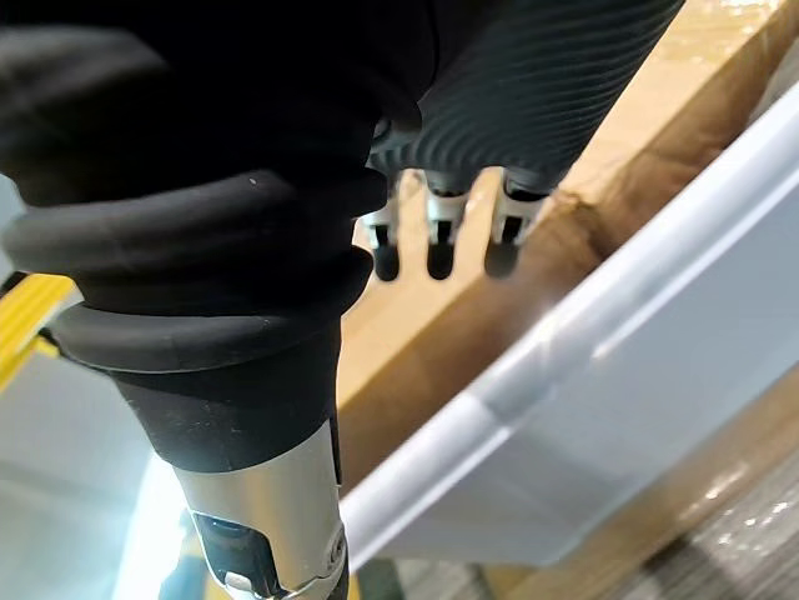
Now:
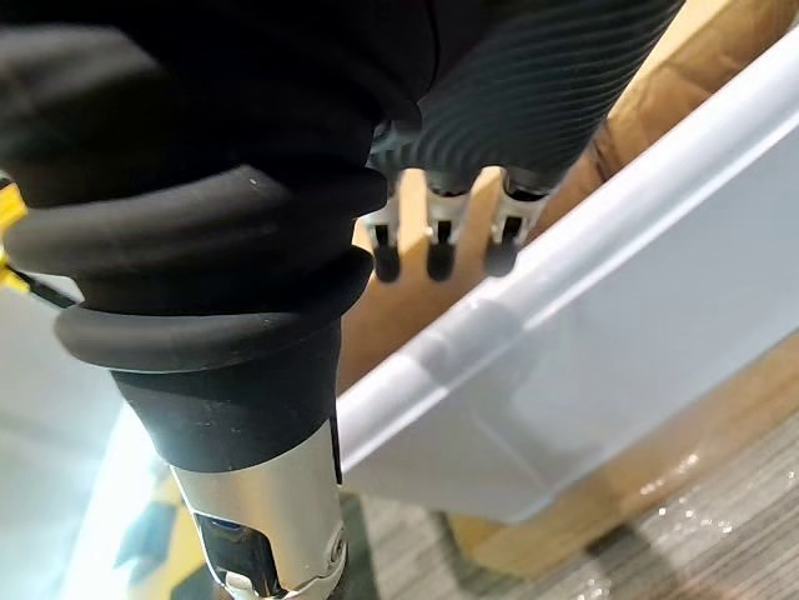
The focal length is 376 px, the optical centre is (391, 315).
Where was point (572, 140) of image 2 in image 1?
on the gripper
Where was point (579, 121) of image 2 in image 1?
on the gripper
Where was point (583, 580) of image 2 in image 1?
out of view
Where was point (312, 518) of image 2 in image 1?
on the gripper
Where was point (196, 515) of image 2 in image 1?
on the gripper
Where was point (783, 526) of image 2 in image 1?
out of view
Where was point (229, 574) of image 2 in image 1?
on the gripper
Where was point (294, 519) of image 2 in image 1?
on the gripper
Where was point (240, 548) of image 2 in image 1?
on the gripper
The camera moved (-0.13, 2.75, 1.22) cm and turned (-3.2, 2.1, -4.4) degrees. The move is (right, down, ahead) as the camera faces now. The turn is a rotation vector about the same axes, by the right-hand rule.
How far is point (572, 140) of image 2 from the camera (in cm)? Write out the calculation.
In image 1: it moves with the camera, so can't triangulate
Depth ≈ 9.7 cm
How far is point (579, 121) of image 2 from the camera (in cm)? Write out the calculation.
In image 1: it moves with the camera, so can't triangulate
Depth ≈ 9.0 cm
